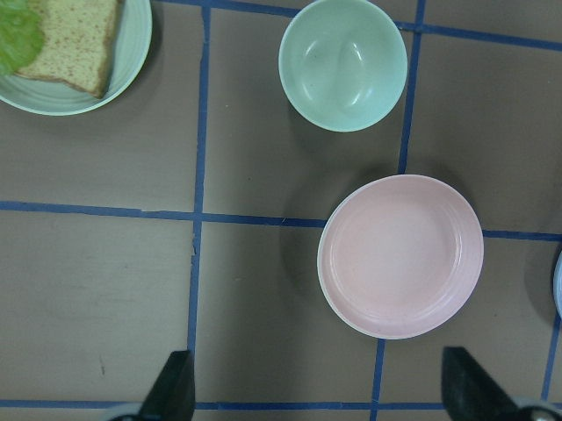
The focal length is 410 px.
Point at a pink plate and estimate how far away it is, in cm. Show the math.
Location: (400, 250)
Edges: (324, 294), (476, 218)
Apparent size = √((476 − 324)² + (294 − 218)²) = 170 px
Actual size ≈ 20.2 cm
Distance from the camera = focal length × actual size ÷ apparent size = 410 × 20.2 ÷ 170 = 48.7 cm
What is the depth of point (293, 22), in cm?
41.0
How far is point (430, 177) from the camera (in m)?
0.506
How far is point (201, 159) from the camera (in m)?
0.472
